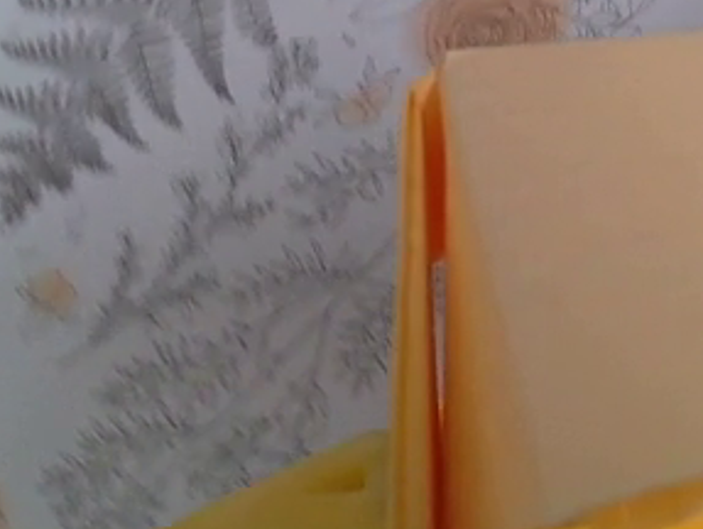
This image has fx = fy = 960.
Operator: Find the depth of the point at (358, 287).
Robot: Roughly 268 millimeters.
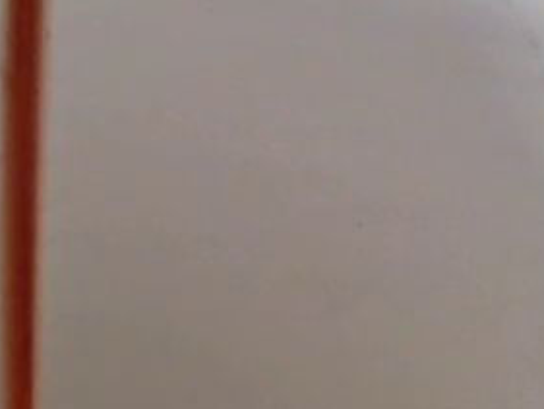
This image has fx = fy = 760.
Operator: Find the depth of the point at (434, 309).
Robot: Roughly 90 millimeters.
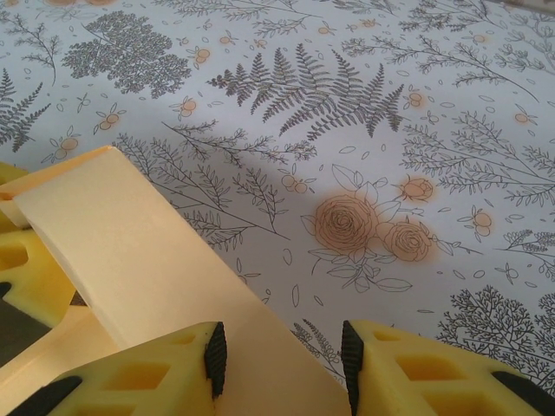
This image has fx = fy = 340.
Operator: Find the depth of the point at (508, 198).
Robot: Roughly 225 millimeters.
